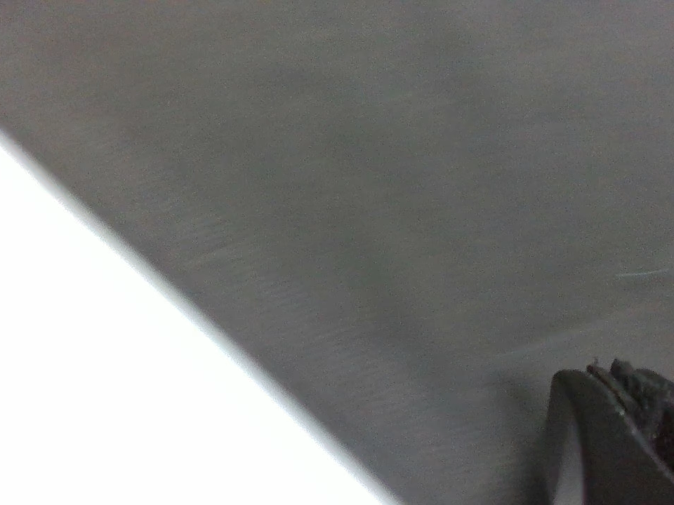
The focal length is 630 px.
The fabric @ (402,175) is how far from the camera?
~19.5 cm

40 cm: is the point at (146,42) farther than that from the camera?
no

The point at (335,52) is how far from the camera?
~20.6 cm

